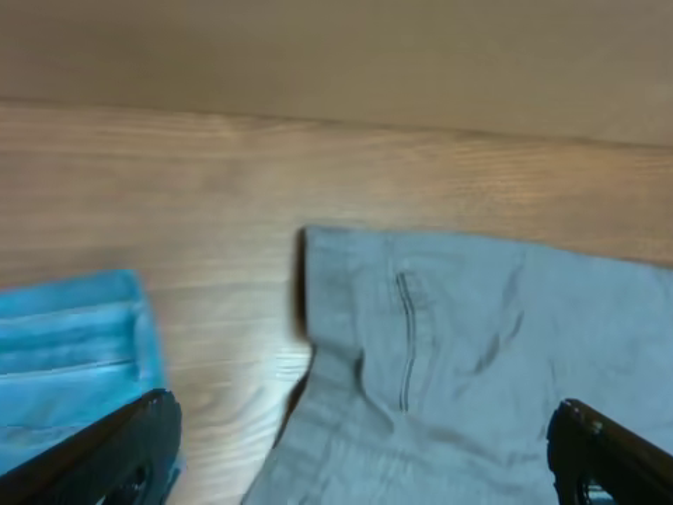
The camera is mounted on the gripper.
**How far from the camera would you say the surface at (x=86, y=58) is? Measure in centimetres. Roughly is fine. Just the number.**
36

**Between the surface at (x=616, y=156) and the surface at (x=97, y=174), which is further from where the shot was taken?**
surface at (x=616, y=156)

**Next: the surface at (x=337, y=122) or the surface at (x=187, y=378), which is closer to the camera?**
surface at (x=187, y=378)

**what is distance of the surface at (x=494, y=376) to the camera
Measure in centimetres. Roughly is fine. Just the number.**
45

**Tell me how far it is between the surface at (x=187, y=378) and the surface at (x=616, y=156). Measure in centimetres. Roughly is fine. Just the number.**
58

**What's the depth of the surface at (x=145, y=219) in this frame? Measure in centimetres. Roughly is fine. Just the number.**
40

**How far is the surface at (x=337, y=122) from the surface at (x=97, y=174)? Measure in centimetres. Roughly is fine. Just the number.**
23

